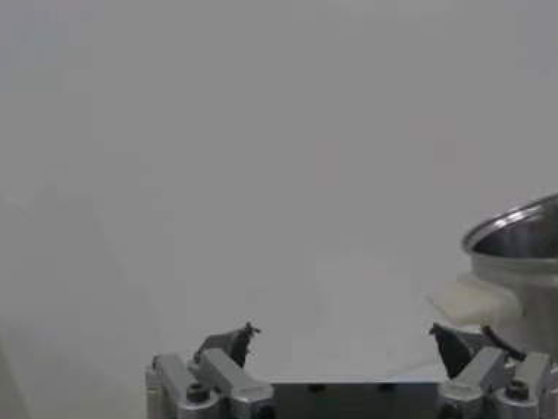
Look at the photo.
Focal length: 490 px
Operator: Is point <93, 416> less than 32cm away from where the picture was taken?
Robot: no
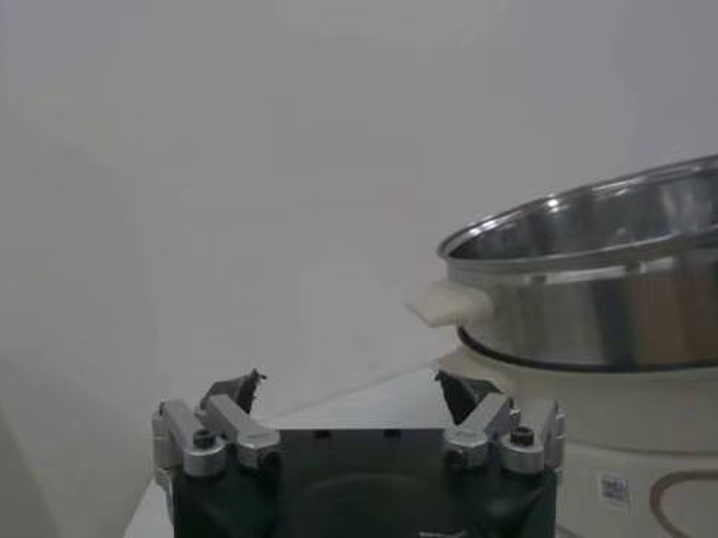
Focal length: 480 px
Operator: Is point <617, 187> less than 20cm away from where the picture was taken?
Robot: no
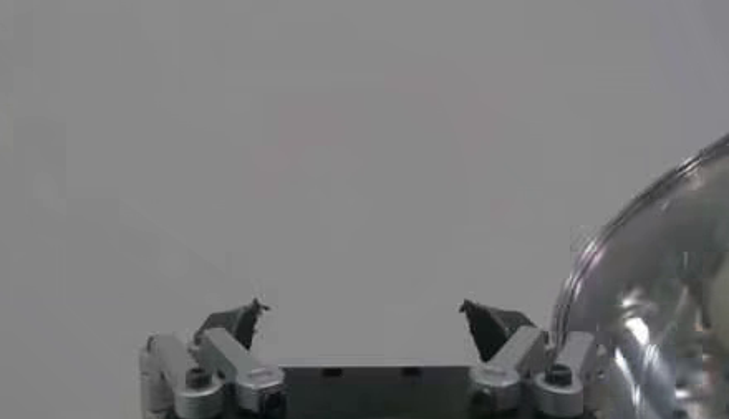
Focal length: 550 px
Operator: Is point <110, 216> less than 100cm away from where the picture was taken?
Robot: yes
